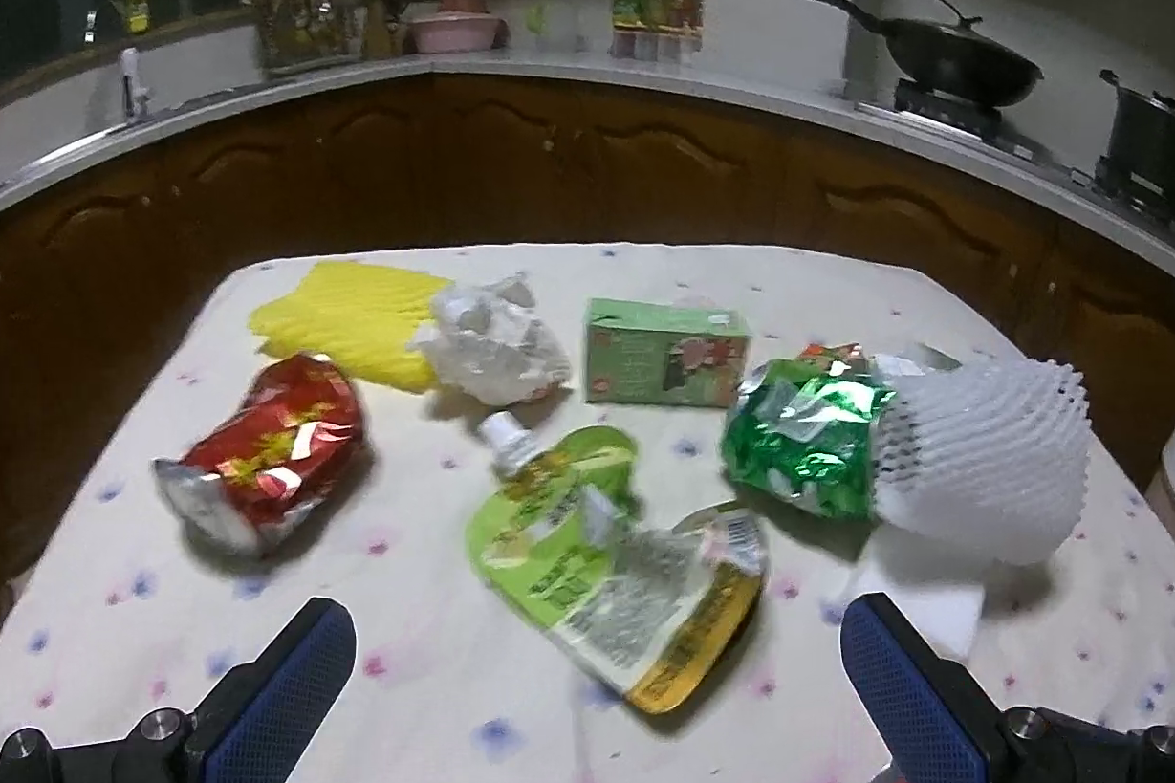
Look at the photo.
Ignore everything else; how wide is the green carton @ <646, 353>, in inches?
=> About 2.1 inches.
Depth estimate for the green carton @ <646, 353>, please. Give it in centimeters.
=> About 30.9 centimeters.
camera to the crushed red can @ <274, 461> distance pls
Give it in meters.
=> About 0.227 meters.
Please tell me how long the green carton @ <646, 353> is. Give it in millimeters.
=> About 86 millimeters.
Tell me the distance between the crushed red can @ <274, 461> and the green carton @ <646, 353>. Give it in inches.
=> About 7.5 inches.
